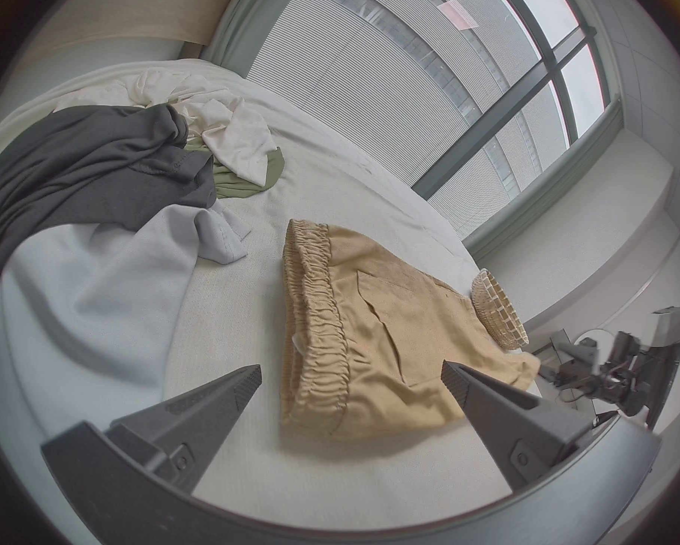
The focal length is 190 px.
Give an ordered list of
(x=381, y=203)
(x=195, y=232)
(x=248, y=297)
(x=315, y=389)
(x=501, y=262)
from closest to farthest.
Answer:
1. (x=315, y=389)
2. (x=195, y=232)
3. (x=248, y=297)
4. (x=381, y=203)
5. (x=501, y=262)

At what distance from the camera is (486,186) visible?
1252 millimetres

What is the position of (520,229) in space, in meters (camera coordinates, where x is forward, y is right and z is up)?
(1.400, 1.737, 0.413)

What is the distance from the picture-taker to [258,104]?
0.430m

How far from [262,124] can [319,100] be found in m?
0.904

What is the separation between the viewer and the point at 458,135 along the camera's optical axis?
3.467 ft

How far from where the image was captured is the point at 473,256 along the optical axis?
5.402 ft

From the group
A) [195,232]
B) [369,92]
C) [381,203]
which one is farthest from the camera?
[369,92]

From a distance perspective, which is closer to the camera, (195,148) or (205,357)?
(205,357)

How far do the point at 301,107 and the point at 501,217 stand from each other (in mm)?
1756

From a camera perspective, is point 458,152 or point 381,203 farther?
point 458,152

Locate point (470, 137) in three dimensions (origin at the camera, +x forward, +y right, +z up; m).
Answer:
(0.999, 0.897, 0.933)

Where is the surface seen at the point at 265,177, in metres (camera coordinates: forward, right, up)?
(0.240, -0.102, 0.129)

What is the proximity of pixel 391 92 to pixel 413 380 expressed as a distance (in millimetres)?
1345

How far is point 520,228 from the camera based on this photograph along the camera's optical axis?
1391mm

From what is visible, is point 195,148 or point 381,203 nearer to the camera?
point 195,148

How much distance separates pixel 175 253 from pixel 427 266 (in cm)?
43.7

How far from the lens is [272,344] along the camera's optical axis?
13.6 centimetres

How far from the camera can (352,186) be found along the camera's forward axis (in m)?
0.425

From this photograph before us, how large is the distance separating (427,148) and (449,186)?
329 mm

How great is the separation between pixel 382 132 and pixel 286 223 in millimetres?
1180

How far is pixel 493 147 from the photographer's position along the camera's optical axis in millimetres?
1006

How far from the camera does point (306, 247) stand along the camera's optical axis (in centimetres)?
14.9
